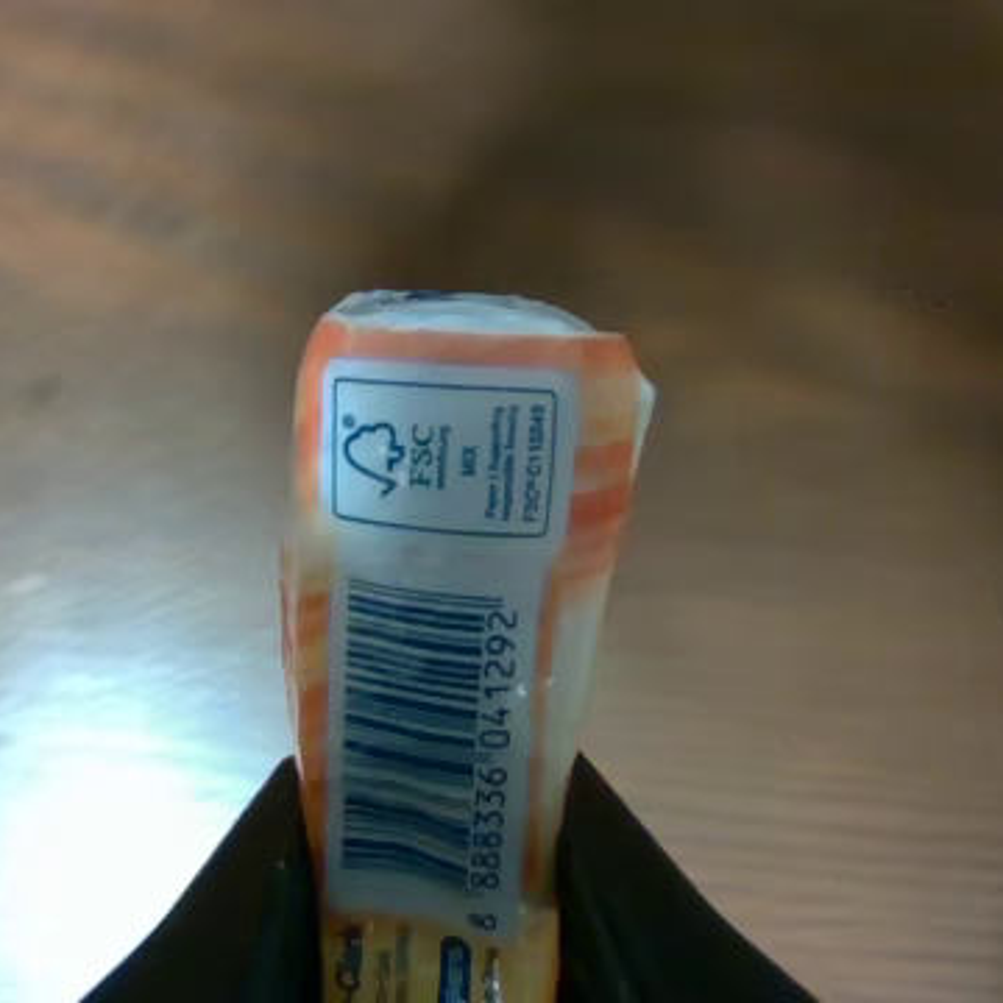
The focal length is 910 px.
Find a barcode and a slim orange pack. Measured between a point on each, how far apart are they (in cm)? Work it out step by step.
Barcode: at (413, 628), depth ≈ 6.9 cm
Slim orange pack: at (469, 402), depth ≈ 6.6 cm
Offset across the image ≈ 1.7 cm
Depth offset = 6.9 - 6.6 = 0.3 cm
Distance = √(offset across the image² + depth offset²) = √(1.7² + 0.3²) = 1.7 cm
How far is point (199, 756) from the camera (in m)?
0.170
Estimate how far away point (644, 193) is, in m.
0.168
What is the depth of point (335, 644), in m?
0.071
